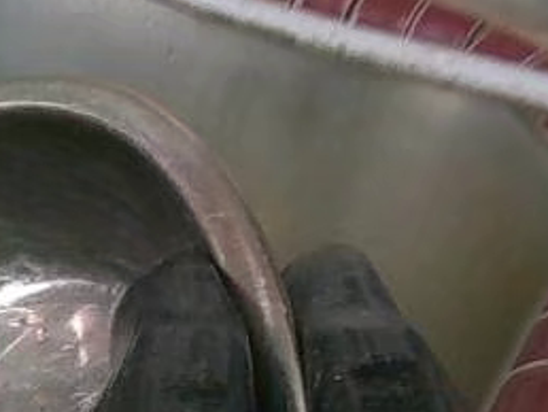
[request] The point at (332, 406) is less than 3 centimeters from camera, true? Answer yes or no.
[reply] No
[request] Depth-wise, which is further back, the point at (270, 71) or the point at (96, 317)?
[reply] The point at (270, 71)
[request] I need to know: is the point at (457, 94) over 44 centimeters from the camera? Answer yes or no.
[reply] No
[request] For this image, determine the depth of the point at (200, 249).
[reply] 9.2 centimeters
[request] Any idea how far the point at (270, 71) is from the point at (200, 249)?
[reply] 16.1 centimeters
[request] Tell me if the point at (315, 168) is nearer to the camera than 61 centimeters. Answer yes or no.
[reply] Yes
